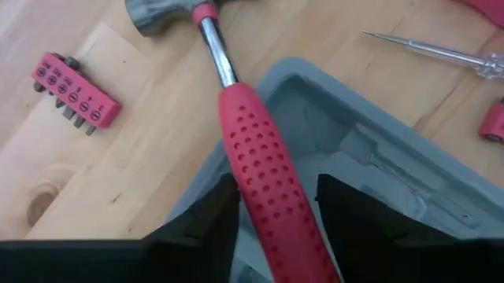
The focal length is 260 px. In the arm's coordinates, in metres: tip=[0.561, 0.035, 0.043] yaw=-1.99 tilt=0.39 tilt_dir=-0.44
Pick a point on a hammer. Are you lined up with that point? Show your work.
Hammer: at (254, 160)
Going straight down, the gripper lands at: (277, 188)
Offset right in the image ~ -0.010 m
Offset up in the image ~ 0.012 m
Image right, in the arm's axes = (cos(yaw), sin(yaw)) = (cos(-1.99), sin(-1.99)) = (-0.407, -0.913)
Image up, in the arm's axes = (-sin(yaw), cos(yaw)) = (0.913, -0.407)
Move = offset right * image right + offset up * image up = -0.010 * (-0.407, -0.913) + 0.012 * (0.913, -0.407) = (0.015, 0.004) m
New position = tip + move = (0.561, 0.035) + (0.015, 0.004) = (0.576, 0.039) m
Distance to move = sqrt(0.015**2 + 0.004**2) = 0.016 m
Lined up (within 0.02 m)? 0.016 < 0.02, so yes
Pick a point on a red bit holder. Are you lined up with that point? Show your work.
Red bit holder: at (75, 90)
Going straight down, the gripper lands at: (277, 188)
Offset right in the image ~ -0.108 m
Offset up in the image ~ 0.050 m
Image right, in the arm's axes = (cos(yaw), sin(yaw)) = (cos(-1.99), sin(-1.99)) = (-0.407, -0.913)
Image up, in the arm's axes = (-sin(yaw), cos(yaw)) = (0.913, -0.407)
Move = offset right * image right + offset up * image up = -0.108 * (-0.407, -0.913) + 0.050 * (0.913, -0.407) = (0.090, 0.078) m
New position = tip + move = (0.561, 0.035) + (0.090, 0.078) = (0.651, 0.113) m
Distance to move = sqrt(0.090**2 + 0.078**2) = 0.119 m
Lined up (within 0.02 m)? 0.119 >= 0.02, so no
